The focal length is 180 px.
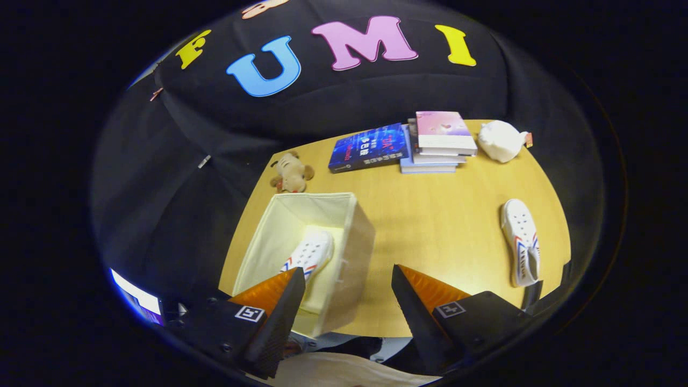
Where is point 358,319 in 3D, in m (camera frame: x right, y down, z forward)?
(0.019, 0.277, 0.279)

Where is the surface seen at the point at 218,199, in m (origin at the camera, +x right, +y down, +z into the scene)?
(-0.835, -0.011, 0.908)

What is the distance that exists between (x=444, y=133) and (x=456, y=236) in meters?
0.322

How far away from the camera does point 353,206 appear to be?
0.272 m

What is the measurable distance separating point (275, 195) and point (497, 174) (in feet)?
1.972

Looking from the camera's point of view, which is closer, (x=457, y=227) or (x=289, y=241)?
(x=457, y=227)

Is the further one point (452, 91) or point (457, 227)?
point (452, 91)

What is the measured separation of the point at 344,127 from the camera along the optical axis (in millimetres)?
779

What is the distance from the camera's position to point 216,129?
74.3 cm

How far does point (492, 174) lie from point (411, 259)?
37.1cm

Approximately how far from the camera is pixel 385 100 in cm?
63.7

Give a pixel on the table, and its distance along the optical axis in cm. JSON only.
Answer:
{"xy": [430, 225], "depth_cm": 37.2}

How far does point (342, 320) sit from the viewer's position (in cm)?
23.0

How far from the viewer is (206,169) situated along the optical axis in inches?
32.28

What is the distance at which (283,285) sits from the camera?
0.346 feet

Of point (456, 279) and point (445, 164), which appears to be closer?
point (456, 279)

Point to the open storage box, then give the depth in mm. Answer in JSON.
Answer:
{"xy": [352, 252], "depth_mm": 266}

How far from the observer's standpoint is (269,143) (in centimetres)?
90.1

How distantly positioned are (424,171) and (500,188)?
238 millimetres
